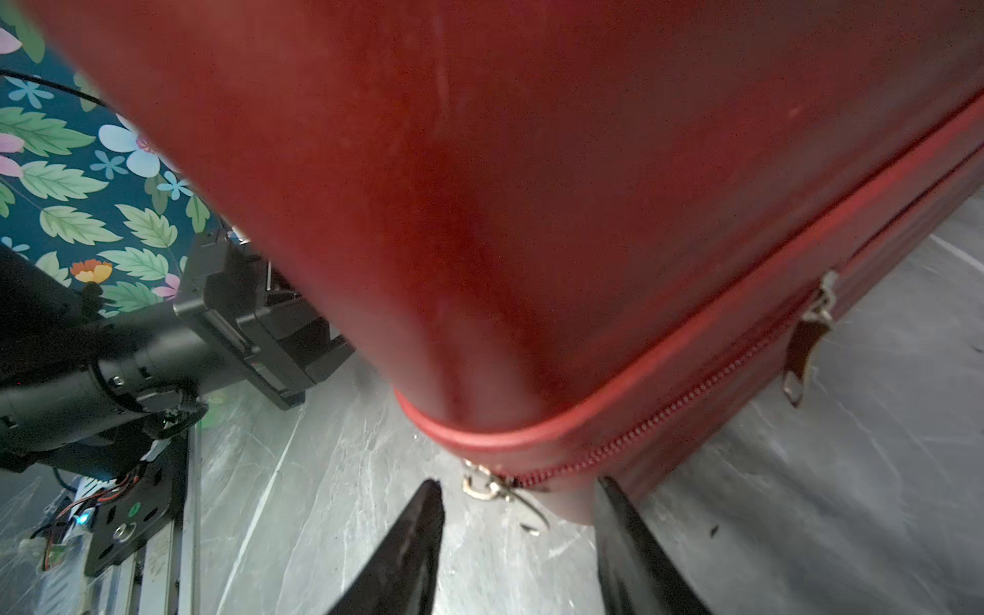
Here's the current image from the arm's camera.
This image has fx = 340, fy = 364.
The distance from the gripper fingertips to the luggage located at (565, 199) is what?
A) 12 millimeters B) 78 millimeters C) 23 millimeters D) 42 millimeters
B
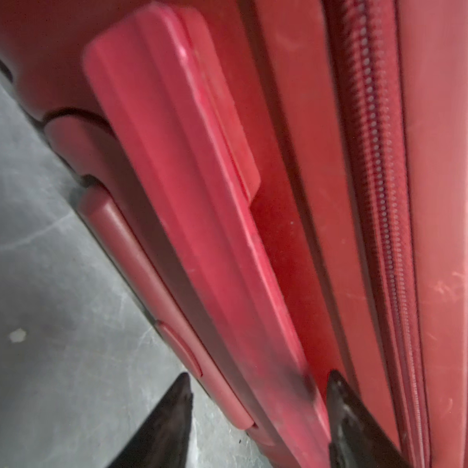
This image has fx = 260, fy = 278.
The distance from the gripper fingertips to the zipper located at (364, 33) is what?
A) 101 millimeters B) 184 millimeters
A
